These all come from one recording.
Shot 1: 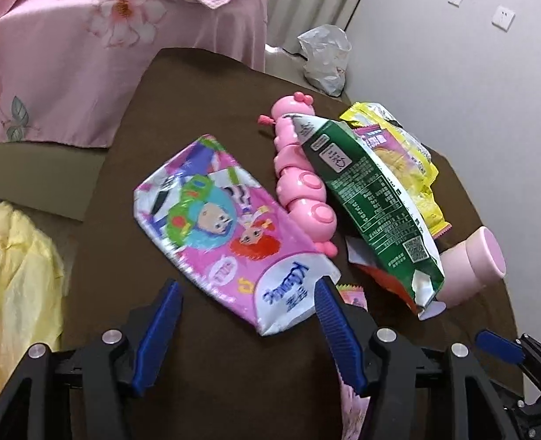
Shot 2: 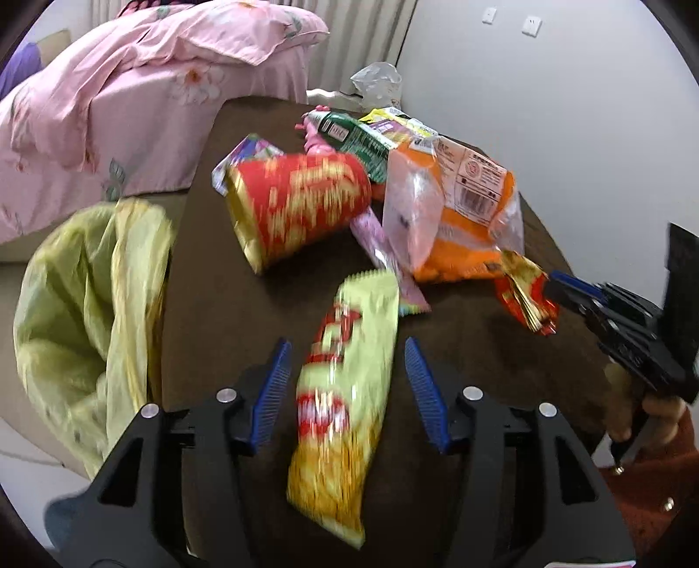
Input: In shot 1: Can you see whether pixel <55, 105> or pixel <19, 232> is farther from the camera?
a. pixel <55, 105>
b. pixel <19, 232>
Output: a
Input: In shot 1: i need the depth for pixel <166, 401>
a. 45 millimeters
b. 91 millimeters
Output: b
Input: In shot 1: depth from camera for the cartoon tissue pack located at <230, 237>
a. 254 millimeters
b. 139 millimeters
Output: b
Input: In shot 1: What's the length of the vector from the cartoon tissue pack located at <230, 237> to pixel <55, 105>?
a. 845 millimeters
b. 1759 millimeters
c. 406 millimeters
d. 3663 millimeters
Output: c
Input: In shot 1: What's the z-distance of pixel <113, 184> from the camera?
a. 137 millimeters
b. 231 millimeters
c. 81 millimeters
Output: a
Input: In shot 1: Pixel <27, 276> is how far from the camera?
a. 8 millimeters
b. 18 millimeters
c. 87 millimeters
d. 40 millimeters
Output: c
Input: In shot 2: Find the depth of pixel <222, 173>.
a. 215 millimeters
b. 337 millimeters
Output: a
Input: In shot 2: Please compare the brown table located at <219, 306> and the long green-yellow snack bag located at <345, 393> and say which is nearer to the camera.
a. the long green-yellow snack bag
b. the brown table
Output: a
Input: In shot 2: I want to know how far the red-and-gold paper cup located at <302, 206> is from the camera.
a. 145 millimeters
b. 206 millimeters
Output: a
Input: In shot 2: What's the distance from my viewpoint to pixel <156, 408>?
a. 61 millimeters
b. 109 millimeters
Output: a
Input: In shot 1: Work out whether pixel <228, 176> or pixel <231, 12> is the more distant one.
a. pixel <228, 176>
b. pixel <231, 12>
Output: b
